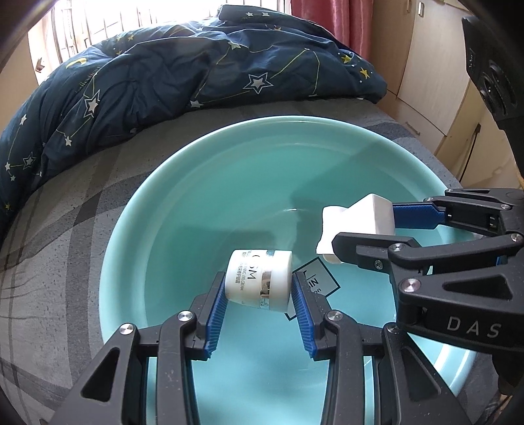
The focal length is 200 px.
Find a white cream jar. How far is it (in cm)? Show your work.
Pixel: (259, 280)
Endpoints: (225, 277), (291, 282)
Size in pixels = sqrt((291 - 225)^2 + (282 - 277)^2) = 66 px
True size: about 3.6 cm
Distance = focal length * true size / size in pixels = 200 * 3.6 / 66 = 10.9 cm
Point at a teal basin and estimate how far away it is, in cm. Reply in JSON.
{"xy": [203, 157], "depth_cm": 15.8}
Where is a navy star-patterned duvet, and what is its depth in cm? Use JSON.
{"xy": [157, 75], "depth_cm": 27.7}
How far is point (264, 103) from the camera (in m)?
0.376
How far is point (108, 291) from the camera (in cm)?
8.9
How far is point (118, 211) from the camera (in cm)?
23.2
